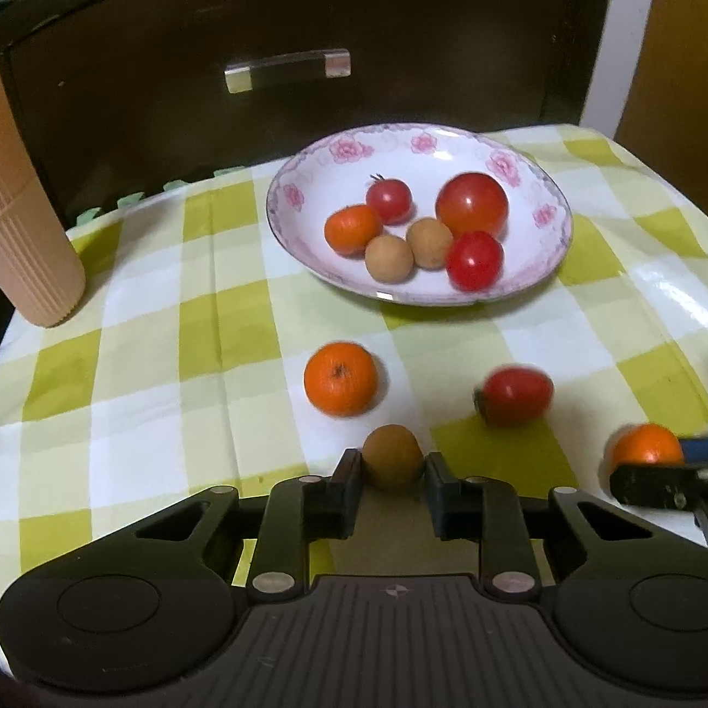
Across the image, toward the floral white plate seen at (553, 217), which way does the metal handle need to go? Left or right? Return JSON.
Answer:
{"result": "right"}
From the oval red tomato seen at (516, 394), in which camera directions and by how much does the floral white plate seen at (553, 217) lie? Left/right, up/down, forward/back please. [cm] Use signs: + is right and up and forward. Return JSON.
Answer:
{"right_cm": 4.6, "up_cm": 10.6, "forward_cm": 5.7}
is the metal handle down or up from the oval red tomato seen at (516, 394) in the photo? one word answer
Return JSON.
Answer:
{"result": "up"}
versus the brown longan, is the metal handle farther or closer in camera depth? Return JSON.
Answer:
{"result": "farther"}
Compared with 9 cm, is the oval red tomato seen at (516, 394) narrower? Return JSON.
Answer:
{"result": true}
The brown longan doesn't move. Which way, right or left, does the floral white plate seen at (553, 217) need to travel in the image to reach it? Return JSON.
Answer:
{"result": "left"}
